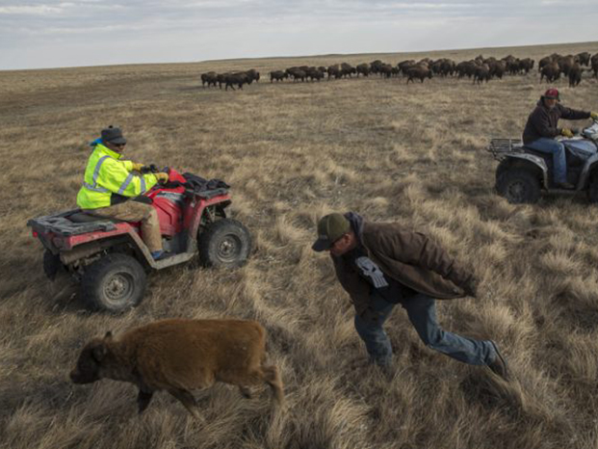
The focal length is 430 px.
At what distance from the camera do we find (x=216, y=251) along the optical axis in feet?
17.8

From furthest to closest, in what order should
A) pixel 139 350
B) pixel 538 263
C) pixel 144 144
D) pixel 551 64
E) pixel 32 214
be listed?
pixel 551 64, pixel 144 144, pixel 32 214, pixel 538 263, pixel 139 350

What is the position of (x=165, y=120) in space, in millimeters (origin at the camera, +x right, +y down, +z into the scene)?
(-5974, -4630, 19625)

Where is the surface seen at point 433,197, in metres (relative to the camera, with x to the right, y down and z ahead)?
(2.56, -0.52, 8.16)

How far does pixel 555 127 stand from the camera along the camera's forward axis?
6.81 meters

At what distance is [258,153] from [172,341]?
9898 mm

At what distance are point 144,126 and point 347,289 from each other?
1706cm

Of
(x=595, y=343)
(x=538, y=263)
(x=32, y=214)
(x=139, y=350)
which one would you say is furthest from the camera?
(x=32, y=214)

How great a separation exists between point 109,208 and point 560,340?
4637 mm

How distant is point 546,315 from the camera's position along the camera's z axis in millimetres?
4122

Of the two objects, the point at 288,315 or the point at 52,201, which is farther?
the point at 52,201

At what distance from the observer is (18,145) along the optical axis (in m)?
15.2

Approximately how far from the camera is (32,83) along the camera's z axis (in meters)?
52.0

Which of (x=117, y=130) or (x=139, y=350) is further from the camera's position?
(x=117, y=130)

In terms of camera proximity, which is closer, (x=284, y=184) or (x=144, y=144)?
(x=284, y=184)

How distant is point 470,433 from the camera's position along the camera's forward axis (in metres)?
2.84

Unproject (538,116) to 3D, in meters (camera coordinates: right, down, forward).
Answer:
(3.76, -1.70, 6.68)

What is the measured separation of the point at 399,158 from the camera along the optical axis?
10841 mm

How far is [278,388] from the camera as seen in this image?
9.86 ft

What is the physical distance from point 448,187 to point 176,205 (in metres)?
5.52

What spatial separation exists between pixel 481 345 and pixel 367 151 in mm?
9312

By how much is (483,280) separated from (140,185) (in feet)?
12.9

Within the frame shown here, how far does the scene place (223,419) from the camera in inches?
118
